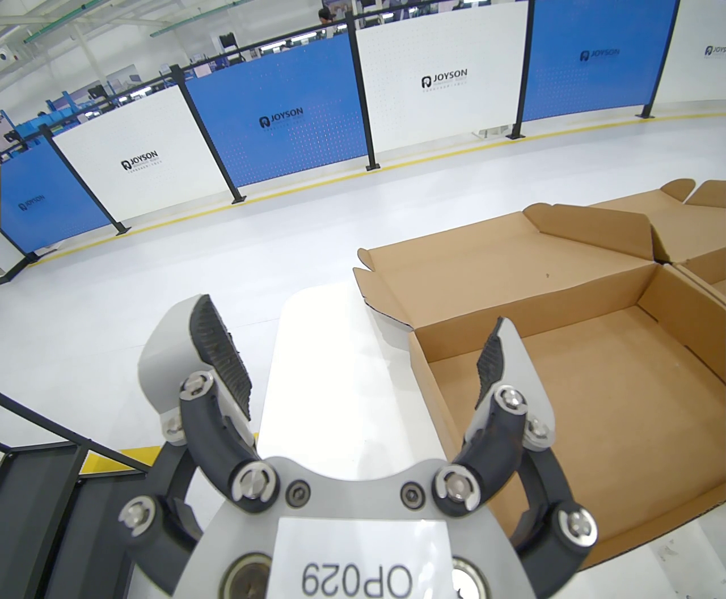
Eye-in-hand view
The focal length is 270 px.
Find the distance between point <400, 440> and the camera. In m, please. 0.27 m
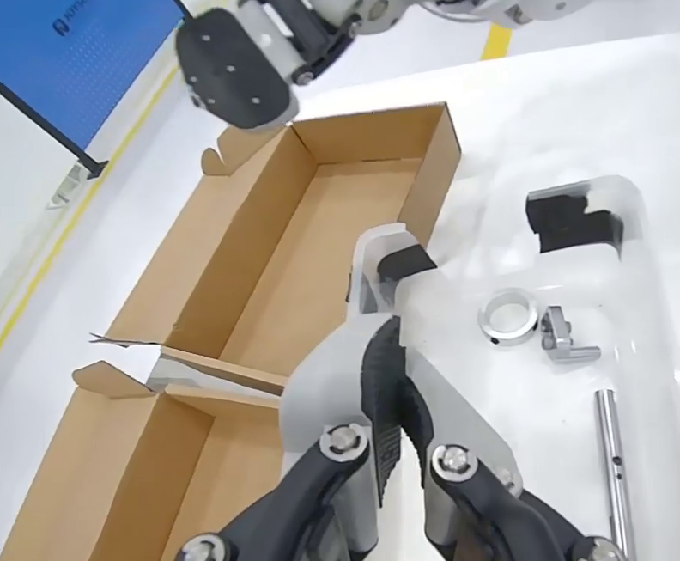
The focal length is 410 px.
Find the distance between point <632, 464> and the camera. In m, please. 0.23 m
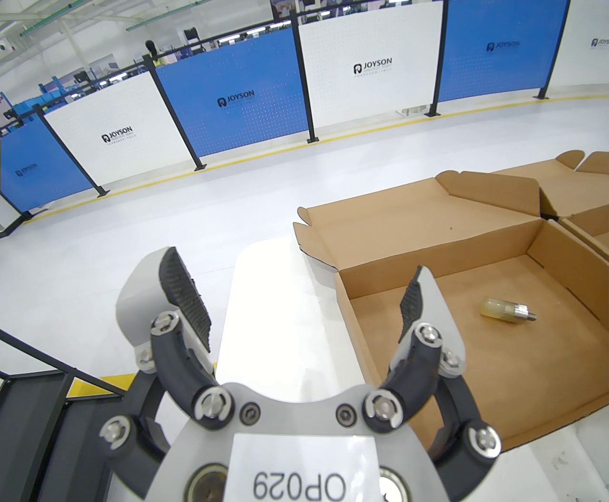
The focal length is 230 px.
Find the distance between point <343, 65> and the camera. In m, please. 2.26 m
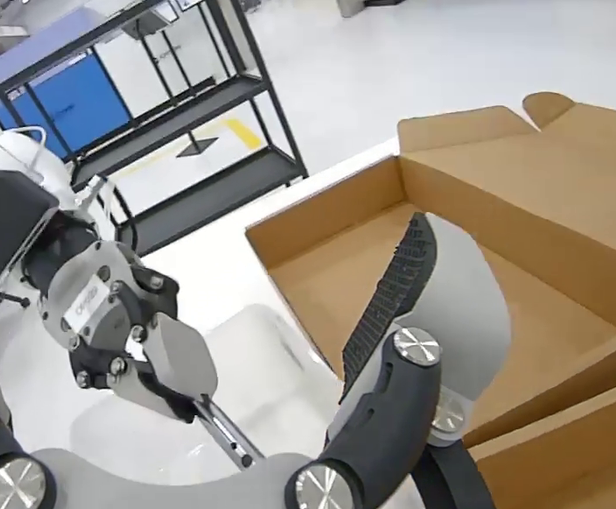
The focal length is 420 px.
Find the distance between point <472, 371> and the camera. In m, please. 0.09 m
